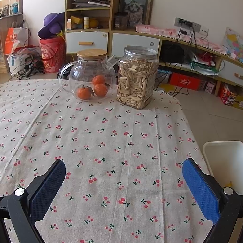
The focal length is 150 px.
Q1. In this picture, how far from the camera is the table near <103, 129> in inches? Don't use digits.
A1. thirteen inches

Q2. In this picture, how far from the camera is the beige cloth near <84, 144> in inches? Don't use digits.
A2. eleven inches

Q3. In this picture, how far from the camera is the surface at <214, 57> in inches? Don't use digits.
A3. thirty-nine inches

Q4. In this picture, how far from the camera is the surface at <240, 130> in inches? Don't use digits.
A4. thirty-three inches

